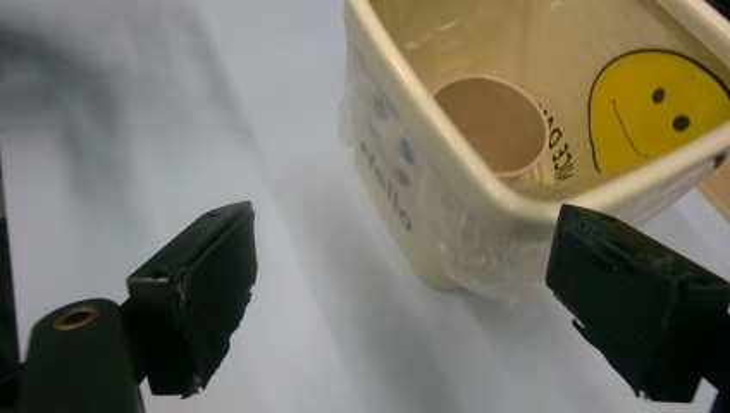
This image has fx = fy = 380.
[request] Work out whether the brown paper cup @ x=494, y=121 or pixel x=365, y=107 is the more distant one. Use a full sentence.
[reply] Of the brown paper cup @ x=494, y=121 and pixel x=365, y=107, the one with the larger depth is the brown paper cup @ x=494, y=121.
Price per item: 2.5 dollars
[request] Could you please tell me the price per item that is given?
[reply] 2.5 dollars
[request] Please tell me the depth of pixel x=384, y=133 as seen from the camera. A rough figure will do. Tell me briefly.
[reply] Measured from the camera, pixel x=384, y=133 is 202 mm away.
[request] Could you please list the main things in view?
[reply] Cream bin, brown cup, black gripper jaws, white surface
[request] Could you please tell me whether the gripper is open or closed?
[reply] The gripper is open.
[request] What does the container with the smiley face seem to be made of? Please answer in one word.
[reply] Plastic
